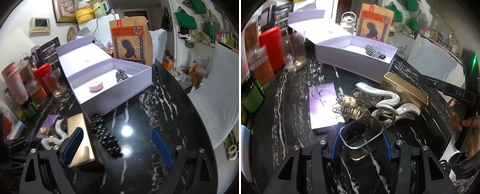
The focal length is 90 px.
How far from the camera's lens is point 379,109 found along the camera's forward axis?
0.130 meters

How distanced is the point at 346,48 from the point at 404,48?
2.177 meters

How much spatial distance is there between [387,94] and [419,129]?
0.100m

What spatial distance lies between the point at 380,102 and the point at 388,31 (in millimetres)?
396

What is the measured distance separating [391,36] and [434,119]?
7.696 feet

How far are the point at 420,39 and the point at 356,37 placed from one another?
1.604 meters

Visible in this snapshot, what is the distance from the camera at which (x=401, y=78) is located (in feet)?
0.556

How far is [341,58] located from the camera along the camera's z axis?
21.7 centimetres

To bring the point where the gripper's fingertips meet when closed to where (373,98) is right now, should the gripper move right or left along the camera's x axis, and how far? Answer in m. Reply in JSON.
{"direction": "right", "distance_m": 0.021}

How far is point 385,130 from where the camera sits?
9.7 cm

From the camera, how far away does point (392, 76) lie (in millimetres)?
168

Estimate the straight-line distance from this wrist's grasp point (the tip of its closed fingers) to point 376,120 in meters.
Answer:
0.036

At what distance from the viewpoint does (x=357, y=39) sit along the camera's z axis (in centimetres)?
35.6

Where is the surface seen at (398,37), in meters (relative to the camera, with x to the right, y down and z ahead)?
(0.987, -1.655, 1.810)

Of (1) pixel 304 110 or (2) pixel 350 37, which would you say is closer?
(1) pixel 304 110

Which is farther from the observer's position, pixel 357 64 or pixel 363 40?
pixel 363 40

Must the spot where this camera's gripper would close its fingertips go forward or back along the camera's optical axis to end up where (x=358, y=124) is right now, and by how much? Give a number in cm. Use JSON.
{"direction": "back", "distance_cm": 2.6}

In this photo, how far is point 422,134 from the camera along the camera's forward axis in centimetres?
14.5

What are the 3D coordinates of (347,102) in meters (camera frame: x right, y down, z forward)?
(-0.016, 0.002, 0.116)

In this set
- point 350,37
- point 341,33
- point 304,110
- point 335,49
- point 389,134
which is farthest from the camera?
point 350,37

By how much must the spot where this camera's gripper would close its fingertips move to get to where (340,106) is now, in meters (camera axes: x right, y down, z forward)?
(-0.027, -0.027, -0.003)

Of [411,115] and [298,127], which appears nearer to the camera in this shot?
[298,127]

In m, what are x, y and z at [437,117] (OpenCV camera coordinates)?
(0.208, 0.045, 0.180)

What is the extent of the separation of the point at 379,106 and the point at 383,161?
8.1cm

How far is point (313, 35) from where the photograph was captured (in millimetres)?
222

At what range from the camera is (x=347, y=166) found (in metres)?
0.099

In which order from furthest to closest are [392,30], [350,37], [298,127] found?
[392,30]
[350,37]
[298,127]
